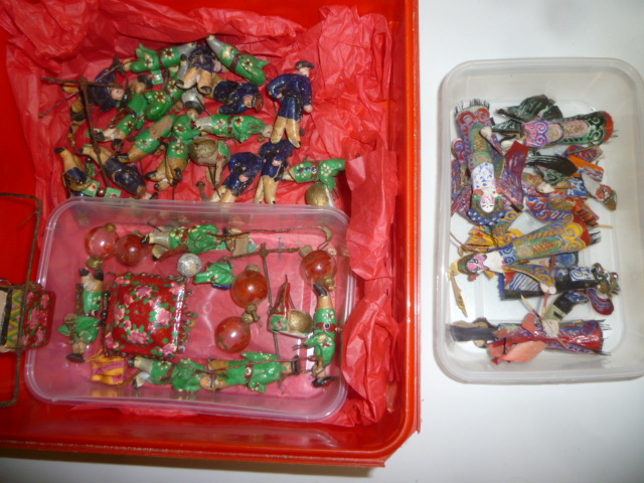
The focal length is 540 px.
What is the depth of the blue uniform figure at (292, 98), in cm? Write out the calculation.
Opposite edges: (299, 60), (298, 147)
Actual size ≈ 5.5 cm
Size in the image = √((299 - 298)² + (147 - 60)²) = 87 px
Distance from the camera = focal length · actual size / size in the image = 540 · 5.5 / 87 = 34.1 cm
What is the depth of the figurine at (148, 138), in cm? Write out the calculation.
Opposite edges: (126, 162), (174, 114)
Actual size ≈ 4.4 cm
Size in the image = √((174 - 126)² + (162 - 114)²) = 68 px
Distance from the camera = focal length · actual size / size in the image = 540 · 4.4 / 68 = 34.9 cm
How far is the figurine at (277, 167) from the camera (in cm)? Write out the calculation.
Opposite edges: (281, 139), (258, 203)
Actual size ≈ 4.3 cm
Size in the image = √((281 - 258)² + (203 - 139)²) = 68 px
Distance from the camera = focal length · actual size / size in the image = 540 · 4.3 / 68 = 34.1 cm
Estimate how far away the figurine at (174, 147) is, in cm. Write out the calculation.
Opposite edges: (193, 119), (156, 189)
Actual size ≈ 5.0 cm
Size in the image = √((193 - 156)² + (189 - 119)²) = 79 px
Distance from the camera = focal length · actual size / size in the image = 540 · 5.0 / 79 = 34.2 cm
